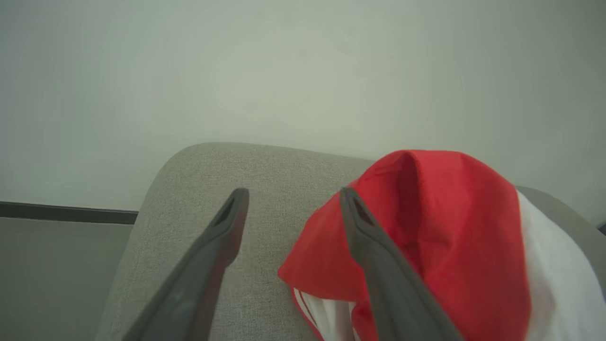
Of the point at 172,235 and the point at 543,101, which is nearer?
the point at 172,235

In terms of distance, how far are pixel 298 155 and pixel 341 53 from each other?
0.181 meters

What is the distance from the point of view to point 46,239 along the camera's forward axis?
0.471 m

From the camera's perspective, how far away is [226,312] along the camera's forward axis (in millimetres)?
179

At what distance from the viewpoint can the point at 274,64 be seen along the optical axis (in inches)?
14.81

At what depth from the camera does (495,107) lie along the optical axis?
0.451 m

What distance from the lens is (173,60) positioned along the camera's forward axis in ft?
1.164

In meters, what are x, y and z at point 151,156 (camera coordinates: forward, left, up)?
(0.474, 0.313, 0.066)

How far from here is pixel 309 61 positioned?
378mm

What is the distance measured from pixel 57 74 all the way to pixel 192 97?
0.207m

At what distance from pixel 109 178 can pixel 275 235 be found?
0.481m

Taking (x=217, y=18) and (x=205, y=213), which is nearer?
(x=205, y=213)

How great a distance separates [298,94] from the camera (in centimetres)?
41.6

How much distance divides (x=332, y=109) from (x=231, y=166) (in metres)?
0.236

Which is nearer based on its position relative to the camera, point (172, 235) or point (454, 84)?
point (172, 235)

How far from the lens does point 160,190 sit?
26.7 centimetres

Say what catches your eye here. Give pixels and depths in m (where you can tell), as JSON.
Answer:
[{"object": "seat", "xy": [199, 199], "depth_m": 0.257}, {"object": "clothing", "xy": [425, 213]}]

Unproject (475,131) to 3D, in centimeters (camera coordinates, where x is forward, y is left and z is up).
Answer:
(49.0, -36.7, 12.2)
